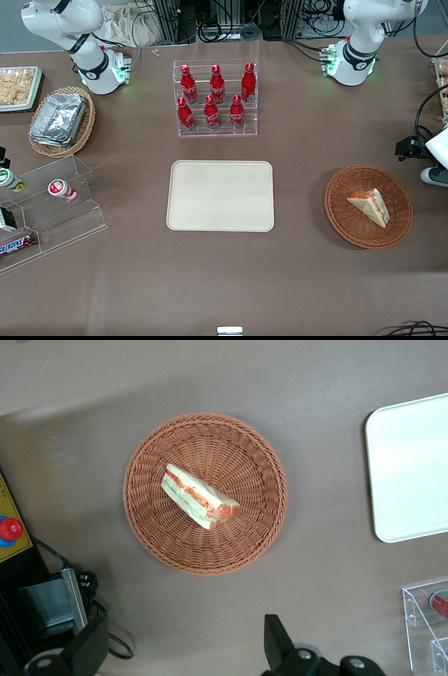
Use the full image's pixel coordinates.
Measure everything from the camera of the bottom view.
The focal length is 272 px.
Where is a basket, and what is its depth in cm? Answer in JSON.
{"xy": [244, 542], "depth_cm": 53.3}
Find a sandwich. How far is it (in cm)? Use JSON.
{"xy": [198, 497], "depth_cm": 42.9}
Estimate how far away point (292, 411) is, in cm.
50.1
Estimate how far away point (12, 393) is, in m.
0.50
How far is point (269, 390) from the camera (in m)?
0.49
